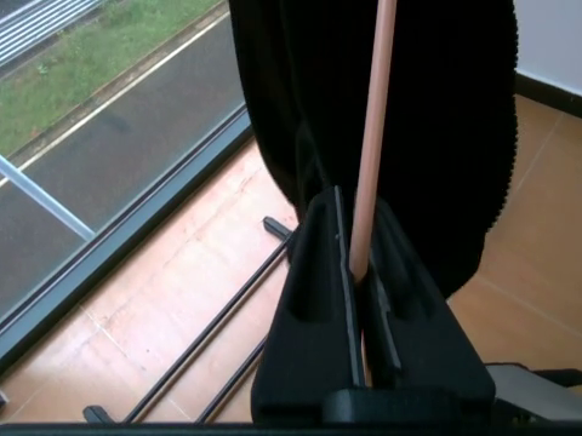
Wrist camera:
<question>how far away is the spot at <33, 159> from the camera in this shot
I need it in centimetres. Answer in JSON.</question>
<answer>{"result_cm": 109.2}</answer>
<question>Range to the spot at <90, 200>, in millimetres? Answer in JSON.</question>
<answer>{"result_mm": 1302}</answer>
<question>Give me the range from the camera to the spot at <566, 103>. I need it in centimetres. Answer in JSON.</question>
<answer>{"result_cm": 140.7}</answer>
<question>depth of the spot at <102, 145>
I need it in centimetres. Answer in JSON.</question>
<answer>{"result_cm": 123.4}</answer>
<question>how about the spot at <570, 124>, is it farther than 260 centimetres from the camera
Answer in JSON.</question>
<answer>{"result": false}</answer>
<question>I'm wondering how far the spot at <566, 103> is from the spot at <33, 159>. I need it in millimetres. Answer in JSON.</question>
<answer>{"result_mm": 1766}</answer>
